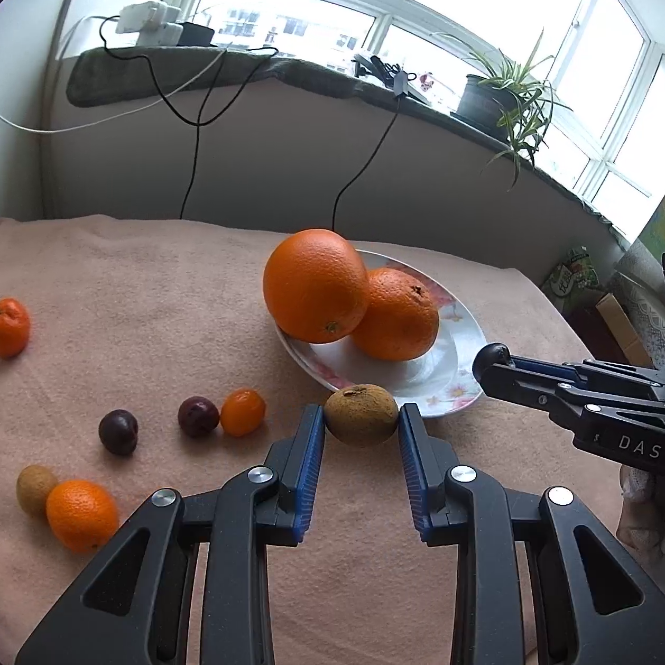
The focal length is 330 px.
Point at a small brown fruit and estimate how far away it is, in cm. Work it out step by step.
Position in the image: (360, 415)
Endpoints: (324, 415), (398, 415)
Span in pixels = 398 - 324 = 74 px
Physical span: about 2.7 cm
Depth = focal length * physical span / span in pixels = 330 * 2.7 / 74 = 12.0 cm
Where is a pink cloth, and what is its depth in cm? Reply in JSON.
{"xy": [149, 315], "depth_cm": 20.2}
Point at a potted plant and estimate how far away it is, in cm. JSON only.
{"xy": [507, 91], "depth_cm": 41.4}
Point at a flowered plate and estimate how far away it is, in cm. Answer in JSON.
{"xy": [440, 382], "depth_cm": 24.1}
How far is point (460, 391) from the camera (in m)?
0.225
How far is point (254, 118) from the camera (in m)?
0.353
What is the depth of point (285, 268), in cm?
17.5
